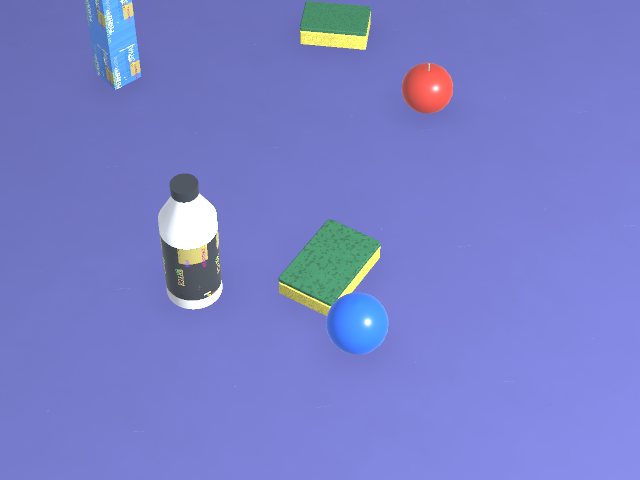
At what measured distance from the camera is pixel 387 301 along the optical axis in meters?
1.630

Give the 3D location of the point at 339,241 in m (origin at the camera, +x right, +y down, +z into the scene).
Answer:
(0.022, 0.002, 1.654)

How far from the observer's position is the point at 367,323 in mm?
1534

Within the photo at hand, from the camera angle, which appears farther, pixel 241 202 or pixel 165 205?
pixel 241 202

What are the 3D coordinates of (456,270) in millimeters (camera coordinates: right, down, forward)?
(154, 35, 1660)

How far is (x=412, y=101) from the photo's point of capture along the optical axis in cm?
180.5

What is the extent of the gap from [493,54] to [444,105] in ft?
0.468

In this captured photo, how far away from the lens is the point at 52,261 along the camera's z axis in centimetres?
167.1

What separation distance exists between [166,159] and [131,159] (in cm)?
4.3

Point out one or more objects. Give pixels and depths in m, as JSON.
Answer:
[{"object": "ball", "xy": [357, 323], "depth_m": 1.533}]

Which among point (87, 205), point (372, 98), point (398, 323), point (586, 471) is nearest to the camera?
point (586, 471)

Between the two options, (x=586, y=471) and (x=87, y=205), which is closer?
(x=586, y=471)

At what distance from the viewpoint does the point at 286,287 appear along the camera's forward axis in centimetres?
162.0

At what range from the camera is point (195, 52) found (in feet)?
6.280

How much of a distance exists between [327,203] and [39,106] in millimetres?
399

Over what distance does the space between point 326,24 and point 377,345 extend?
0.529 metres

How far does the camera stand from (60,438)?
1.508m

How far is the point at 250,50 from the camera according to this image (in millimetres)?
1916
